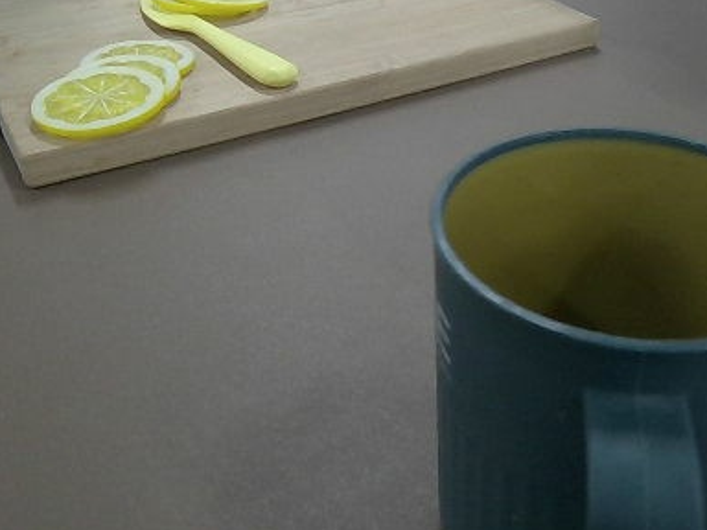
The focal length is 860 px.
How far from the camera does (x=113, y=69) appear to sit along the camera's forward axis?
420 mm

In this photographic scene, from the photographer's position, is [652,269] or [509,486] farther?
[652,269]

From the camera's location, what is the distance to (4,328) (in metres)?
0.31

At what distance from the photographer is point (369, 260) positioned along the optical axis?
13.02 inches

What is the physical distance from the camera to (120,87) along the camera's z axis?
0.41 metres

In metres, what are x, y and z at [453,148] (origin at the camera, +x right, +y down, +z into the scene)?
(0.048, -0.056, 0.403)

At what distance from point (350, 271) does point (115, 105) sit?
147mm

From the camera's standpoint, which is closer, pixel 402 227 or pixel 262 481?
pixel 262 481

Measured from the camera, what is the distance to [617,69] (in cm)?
47.3

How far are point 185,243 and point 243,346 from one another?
6.9cm

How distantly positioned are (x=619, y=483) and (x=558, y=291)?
0.321ft

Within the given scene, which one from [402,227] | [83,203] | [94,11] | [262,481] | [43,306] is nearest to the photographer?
[262,481]

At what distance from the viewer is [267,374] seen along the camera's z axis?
28.2 cm

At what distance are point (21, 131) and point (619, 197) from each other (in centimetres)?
28.5

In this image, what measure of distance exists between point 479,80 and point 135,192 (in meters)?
0.20

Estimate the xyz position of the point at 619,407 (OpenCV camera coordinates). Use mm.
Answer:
(45, 24, 145)

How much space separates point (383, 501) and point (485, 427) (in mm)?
74

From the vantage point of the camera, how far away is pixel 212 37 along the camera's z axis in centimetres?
46.3

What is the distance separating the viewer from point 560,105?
1.435 feet

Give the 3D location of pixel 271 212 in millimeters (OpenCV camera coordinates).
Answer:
(-34, -22, 362)

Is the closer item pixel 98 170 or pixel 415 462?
pixel 415 462

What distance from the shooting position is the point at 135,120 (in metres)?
0.39

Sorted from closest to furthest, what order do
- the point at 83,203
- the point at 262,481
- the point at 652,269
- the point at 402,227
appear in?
the point at 652,269
the point at 262,481
the point at 402,227
the point at 83,203
